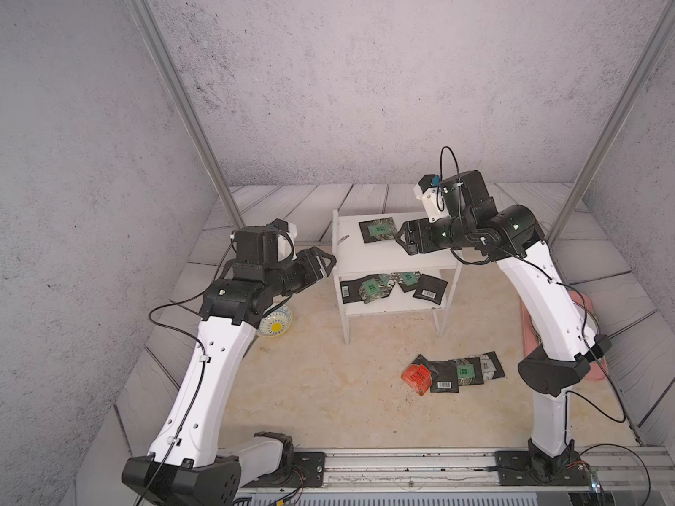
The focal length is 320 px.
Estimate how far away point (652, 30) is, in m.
0.758
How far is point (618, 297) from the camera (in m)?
0.936
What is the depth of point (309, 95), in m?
0.872
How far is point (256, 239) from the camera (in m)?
0.491
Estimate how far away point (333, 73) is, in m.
0.830
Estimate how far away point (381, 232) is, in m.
0.792
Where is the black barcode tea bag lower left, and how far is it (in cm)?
(349, 290), 89.1 cm
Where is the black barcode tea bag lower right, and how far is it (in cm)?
(427, 288), 89.2 cm
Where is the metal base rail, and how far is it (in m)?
(300, 476), 0.731 m
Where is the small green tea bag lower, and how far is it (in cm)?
(408, 281), 90.8 cm
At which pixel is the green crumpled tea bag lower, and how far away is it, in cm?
(379, 287), 88.7 cm
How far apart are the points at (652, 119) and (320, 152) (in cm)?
89.6
